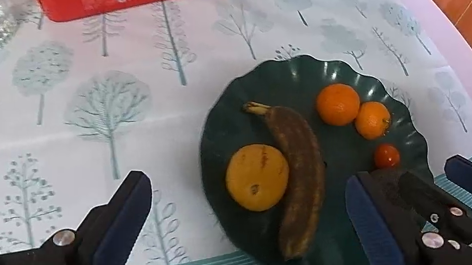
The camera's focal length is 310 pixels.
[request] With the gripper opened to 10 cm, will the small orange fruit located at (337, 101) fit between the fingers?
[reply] Yes
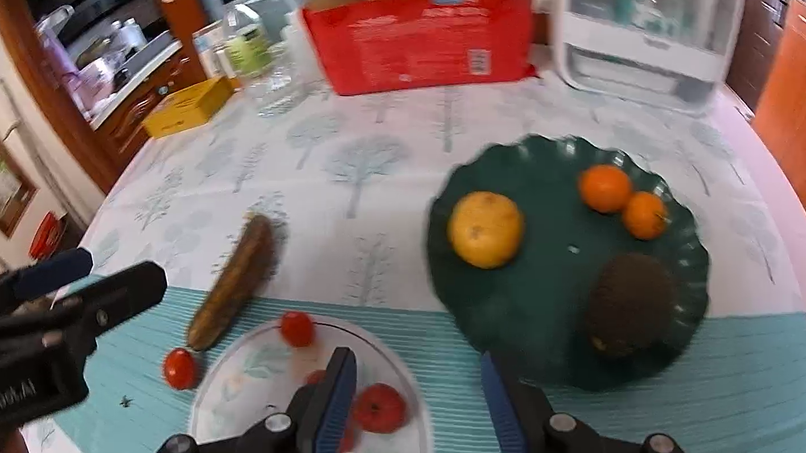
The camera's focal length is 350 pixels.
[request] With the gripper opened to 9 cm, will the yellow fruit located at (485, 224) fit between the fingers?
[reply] Yes
